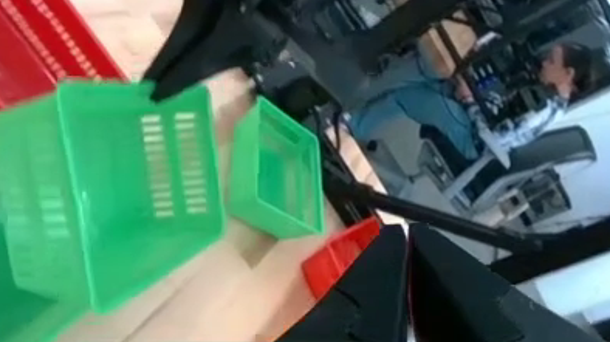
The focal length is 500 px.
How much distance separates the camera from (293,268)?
627 millimetres

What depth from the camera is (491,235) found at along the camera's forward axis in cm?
69.1

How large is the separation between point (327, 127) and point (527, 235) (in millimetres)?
343

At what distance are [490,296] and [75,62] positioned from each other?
45.9cm

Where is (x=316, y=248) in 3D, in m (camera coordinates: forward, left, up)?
(0.684, -0.018, -0.104)

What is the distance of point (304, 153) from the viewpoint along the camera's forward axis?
0.68m

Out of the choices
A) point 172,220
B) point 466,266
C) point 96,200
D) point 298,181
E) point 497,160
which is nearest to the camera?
point 466,266

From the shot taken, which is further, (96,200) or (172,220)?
(172,220)

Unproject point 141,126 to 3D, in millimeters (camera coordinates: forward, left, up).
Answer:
(334, 104, 29)

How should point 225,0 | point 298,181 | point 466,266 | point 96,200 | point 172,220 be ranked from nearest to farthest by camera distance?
point 466,266 → point 225,0 → point 96,200 → point 172,220 → point 298,181

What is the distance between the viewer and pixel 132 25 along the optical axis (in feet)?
1.92

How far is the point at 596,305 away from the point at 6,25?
511.1 cm

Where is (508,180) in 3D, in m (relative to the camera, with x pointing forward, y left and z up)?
(2.383, -1.005, -0.046)

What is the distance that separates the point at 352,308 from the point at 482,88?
225.2 centimetres

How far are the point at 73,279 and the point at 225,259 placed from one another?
0.27 m

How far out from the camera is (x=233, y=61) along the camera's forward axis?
31.3 centimetres

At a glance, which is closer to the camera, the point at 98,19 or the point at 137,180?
the point at 137,180

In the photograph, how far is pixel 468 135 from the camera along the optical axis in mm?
2227

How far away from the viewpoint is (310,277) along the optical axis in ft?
2.08

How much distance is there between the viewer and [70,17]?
0.44 metres

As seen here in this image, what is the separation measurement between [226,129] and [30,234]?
0.38 metres

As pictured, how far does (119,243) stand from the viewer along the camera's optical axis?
0.35m
